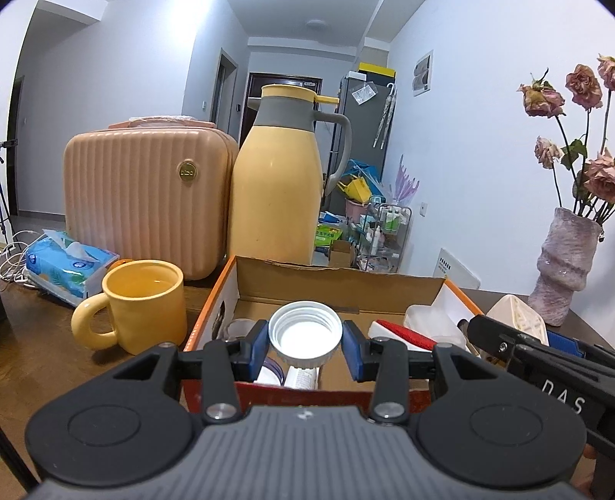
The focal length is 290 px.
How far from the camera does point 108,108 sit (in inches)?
82.76

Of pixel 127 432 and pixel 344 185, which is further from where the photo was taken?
pixel 344 185

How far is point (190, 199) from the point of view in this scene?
371 mm

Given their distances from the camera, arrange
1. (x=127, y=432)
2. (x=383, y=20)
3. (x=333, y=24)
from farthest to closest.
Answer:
(x=333, y=24)
(x=383, y=20)
(x=127, y=432)

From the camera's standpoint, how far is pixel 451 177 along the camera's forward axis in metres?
1.408

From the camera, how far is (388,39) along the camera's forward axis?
266.9 centimetres

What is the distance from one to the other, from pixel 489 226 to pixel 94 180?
4.273 feet

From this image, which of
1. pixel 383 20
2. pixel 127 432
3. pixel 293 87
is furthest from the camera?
pixel 383 20

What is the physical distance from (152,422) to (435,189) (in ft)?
5.946

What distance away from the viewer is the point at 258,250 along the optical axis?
1.327 ft

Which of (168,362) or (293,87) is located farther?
(293,87)

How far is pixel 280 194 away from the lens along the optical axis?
381 mm

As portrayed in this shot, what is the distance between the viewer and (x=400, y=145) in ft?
7.605

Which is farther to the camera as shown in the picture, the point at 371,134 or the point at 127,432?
the point at 371,134

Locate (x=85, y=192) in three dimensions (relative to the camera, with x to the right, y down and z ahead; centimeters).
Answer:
(-35.6, -10.3, 35.4)

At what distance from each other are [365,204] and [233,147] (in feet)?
6.830

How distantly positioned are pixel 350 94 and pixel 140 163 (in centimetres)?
276.4

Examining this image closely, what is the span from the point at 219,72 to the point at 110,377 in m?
3.922

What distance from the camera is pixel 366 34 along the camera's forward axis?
269.3 cm

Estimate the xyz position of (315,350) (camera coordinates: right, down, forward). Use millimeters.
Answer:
(5, 48, 143)

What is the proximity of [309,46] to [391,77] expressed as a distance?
72.90 inches

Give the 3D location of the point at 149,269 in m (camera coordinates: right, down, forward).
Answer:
(-0.193, 0.016, 0.317)

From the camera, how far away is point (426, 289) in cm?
41.8
